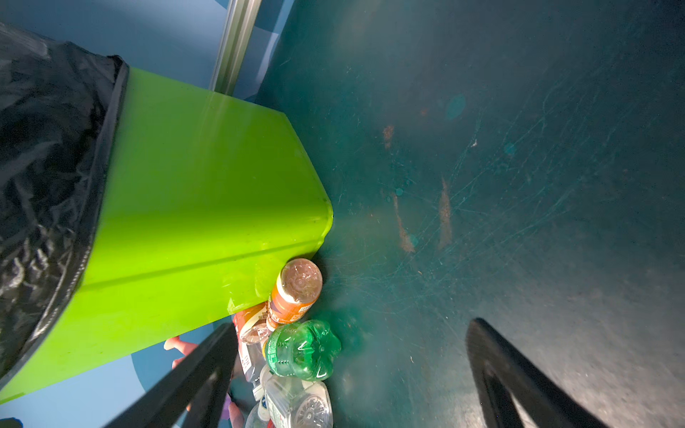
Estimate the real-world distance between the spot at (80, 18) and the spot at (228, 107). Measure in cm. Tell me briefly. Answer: Roughly 20.6 cm in a straight line.
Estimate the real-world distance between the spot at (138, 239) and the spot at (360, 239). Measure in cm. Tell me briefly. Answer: Roughly 20.1 cm in a straight line.
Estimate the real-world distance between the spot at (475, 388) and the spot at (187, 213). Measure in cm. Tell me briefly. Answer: Roughly 26.9 cm in a straight line.
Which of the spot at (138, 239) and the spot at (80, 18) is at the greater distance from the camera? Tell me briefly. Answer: That would be the spot at (80, 18).
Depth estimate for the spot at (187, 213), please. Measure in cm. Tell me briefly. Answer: Roughly 20.3 cm from the viewpoint.
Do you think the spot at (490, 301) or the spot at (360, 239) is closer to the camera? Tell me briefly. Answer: The closer one is the spot at (490, 301).
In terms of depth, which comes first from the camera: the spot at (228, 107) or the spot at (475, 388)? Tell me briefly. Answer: Going with the spot at (475, 388).
